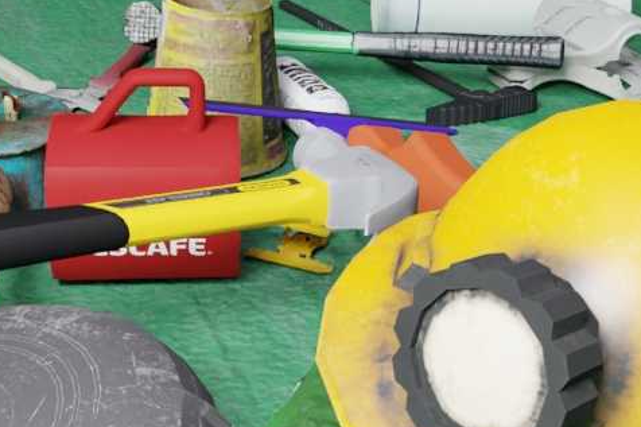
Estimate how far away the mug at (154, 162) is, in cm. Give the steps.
Edge pixels: (142, 68), (142, 279)
True size across the line of sight ≈ 11.2 cm
Size in pixels = 279 - 68 = 211 px
Focal length ≈ 1240 px
Depth = focal length * true size / size in pixels = 1240 * 11.2 / 211 = 65.8 cm
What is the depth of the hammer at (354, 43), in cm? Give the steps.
Edge pixels: (126, 21), (563, 49)
True size across the line of sight ≈ 33.1 cm
Size in pixels = sqrt((563 - 126)^2 + (49 - 21)^2) = 438 px
Depth = focal length * true size / size in pixels = 1240 * 33.1 / 438 = 93.7 cm
